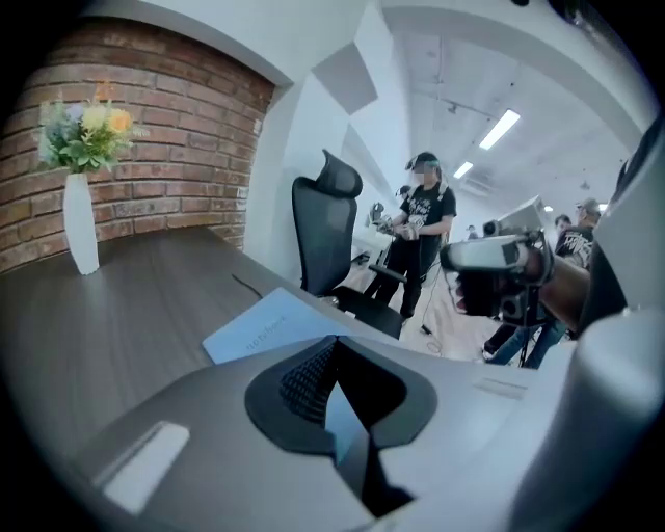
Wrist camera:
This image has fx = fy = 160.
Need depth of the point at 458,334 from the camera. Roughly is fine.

61 inches

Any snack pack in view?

no

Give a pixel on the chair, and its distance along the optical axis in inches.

326,237, 28 inches

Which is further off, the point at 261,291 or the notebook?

the point at 261,291

